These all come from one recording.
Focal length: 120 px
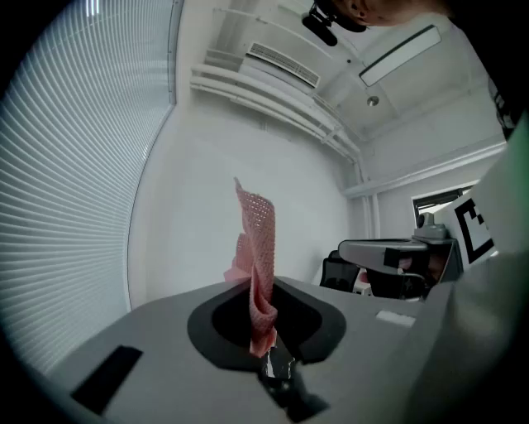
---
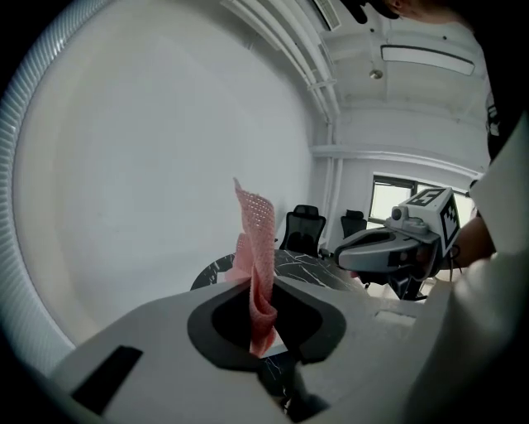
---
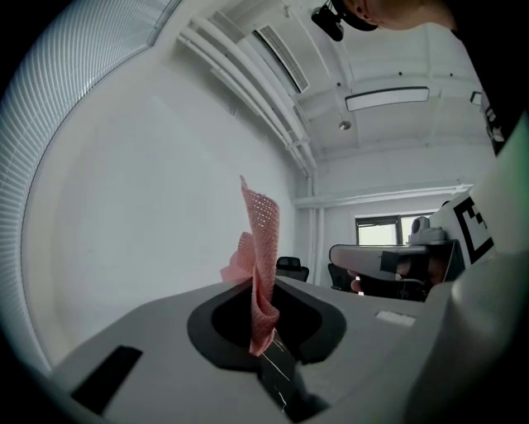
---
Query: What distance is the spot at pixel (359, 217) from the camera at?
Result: I'd say 7 ft.
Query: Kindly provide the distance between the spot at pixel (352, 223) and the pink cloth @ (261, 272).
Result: Around 9 ft.
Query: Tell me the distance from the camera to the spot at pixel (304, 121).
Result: Maybe 6 ft.
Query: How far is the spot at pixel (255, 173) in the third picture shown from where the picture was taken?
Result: Around 5 ft.
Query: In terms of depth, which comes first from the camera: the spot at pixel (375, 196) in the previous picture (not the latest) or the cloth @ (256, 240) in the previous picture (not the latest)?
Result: The cloth @ (256, 240) in the previous picture (not the latest) is closest.
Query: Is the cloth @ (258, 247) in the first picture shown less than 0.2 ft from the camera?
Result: no
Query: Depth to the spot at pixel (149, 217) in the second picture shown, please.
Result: It's roughly 2 ft from the lens.
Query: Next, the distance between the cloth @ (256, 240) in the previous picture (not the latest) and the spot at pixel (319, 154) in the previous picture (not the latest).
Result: That's roughly 9 ft.
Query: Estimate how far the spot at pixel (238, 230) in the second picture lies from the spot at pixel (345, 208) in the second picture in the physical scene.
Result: approx 7 ft
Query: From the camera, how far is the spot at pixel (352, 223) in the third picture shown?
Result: 7 ft.
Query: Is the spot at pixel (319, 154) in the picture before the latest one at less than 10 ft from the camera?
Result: yes
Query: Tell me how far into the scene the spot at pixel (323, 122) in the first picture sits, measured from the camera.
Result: Close to 5 ft.
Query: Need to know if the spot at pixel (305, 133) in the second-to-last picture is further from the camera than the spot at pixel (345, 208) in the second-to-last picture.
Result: no
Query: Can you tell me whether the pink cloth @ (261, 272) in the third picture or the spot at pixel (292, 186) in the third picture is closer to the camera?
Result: the pink cloth @ (261, 272) in the third picture
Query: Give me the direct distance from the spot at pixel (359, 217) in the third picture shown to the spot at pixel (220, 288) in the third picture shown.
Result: 9 ft
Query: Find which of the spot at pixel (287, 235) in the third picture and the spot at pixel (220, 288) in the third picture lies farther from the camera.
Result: The spot at pixel (287, 235) in the third picture sits farther back.
